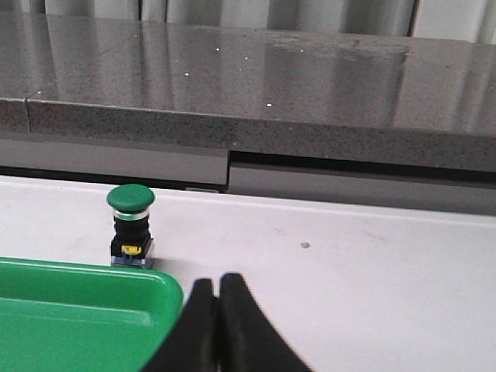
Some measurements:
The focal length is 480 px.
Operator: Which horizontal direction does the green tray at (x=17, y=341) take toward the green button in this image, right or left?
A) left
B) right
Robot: B
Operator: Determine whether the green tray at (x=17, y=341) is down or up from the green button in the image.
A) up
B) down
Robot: B
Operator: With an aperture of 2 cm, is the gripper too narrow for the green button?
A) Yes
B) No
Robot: A
